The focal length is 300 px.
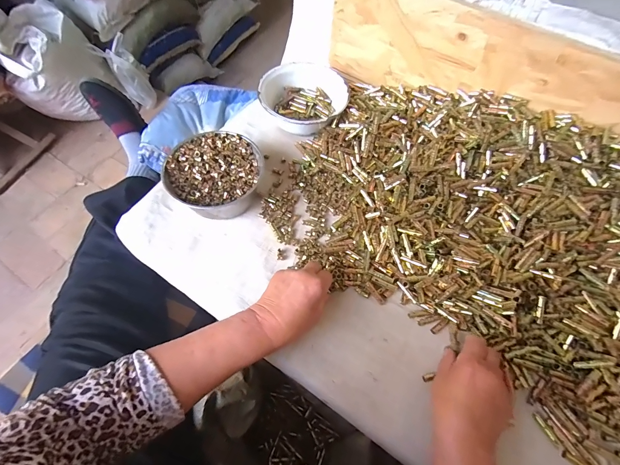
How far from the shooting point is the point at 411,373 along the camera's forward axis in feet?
1.333

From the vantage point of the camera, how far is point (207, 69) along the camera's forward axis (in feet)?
5.263

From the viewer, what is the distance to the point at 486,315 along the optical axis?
0.420m

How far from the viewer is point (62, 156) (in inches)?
44.23

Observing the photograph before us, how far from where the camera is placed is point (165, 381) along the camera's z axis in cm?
30.5

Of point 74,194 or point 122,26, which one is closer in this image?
point 74,194

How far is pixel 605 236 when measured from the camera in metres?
0.445

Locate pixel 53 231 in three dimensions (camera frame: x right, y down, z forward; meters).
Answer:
(-0.820, -0.003, 0.960)

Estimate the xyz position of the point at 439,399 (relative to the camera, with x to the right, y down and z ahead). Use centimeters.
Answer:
(14.9, 19.3, 34.8)

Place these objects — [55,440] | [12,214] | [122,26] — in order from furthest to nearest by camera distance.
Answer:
1. [122,26]
2. [12,214]
3. [55,440]

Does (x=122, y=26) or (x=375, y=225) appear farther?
(x=122, y=26)

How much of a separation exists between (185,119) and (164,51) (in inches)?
31.96

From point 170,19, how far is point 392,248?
1.470 metres

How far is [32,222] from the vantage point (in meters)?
0.980

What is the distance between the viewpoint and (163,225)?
1.650 feet

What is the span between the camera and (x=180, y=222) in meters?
0.506

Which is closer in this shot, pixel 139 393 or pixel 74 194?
pixel 139 393

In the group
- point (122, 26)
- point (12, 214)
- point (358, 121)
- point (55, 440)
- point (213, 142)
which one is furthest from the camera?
point (122, 26)

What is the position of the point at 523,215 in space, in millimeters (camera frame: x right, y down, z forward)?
(351, -28, 494)

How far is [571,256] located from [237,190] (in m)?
0.520

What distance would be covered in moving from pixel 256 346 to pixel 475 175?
0.467 m

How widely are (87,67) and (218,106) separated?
0.663 m

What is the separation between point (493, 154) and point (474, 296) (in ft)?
0.840
